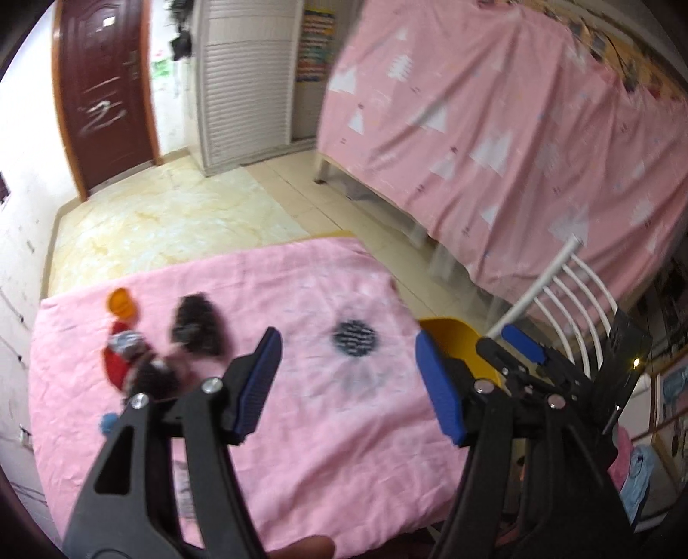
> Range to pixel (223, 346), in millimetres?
Maybe 257 millimetres.
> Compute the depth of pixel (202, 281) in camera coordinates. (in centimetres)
Pixel (202, 281) sits about 30.4 centimetres away.
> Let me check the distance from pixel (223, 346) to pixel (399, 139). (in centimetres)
Around 131.9 centimetres, point to point.
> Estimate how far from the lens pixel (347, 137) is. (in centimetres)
It's about 145.6 centimetres away.
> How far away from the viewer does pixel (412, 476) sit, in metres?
The camera is 0.198 metres from pixel (412, 476).
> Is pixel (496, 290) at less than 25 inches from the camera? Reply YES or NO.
NO.
